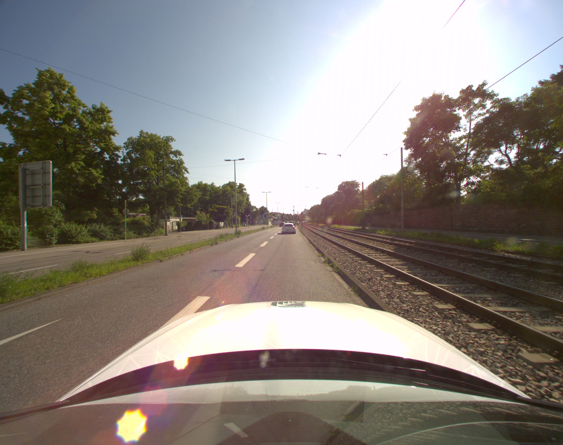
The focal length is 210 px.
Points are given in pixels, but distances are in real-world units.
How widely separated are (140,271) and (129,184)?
25.1 metres

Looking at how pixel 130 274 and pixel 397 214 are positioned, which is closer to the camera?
pixel 130 274

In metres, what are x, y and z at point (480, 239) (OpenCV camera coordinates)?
(10.41, 0.98, 11.25)

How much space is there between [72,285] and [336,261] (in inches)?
285

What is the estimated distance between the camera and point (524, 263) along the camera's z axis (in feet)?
21.5

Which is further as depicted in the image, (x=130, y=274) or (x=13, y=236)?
(x=13, y=236)

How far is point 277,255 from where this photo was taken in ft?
31.6

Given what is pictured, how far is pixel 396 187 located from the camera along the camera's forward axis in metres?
29.0

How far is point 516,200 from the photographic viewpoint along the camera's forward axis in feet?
45.1

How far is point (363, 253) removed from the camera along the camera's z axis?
364 inches

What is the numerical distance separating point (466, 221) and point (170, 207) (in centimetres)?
3975

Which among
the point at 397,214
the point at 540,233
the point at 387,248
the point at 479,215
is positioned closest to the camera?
the point at 387,248

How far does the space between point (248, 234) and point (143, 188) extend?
48.8ft

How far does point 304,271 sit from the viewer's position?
651 cm

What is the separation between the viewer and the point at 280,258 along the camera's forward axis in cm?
885

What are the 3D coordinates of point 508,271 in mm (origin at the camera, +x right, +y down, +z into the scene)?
(5754, 1274, 5427)

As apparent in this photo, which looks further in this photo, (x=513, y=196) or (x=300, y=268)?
(x=513, y=196)

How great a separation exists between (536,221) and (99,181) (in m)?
35.6

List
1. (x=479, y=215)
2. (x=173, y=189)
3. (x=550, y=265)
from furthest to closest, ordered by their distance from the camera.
(x=173, y=189) → (x=479, y=215) → (x=550, y=265)

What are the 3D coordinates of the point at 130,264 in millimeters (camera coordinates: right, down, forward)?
(-5249, 1453, 7133)

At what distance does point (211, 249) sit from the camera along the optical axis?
12.4m

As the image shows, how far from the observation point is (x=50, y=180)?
13620 millimetres

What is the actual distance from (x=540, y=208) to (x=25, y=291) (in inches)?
863
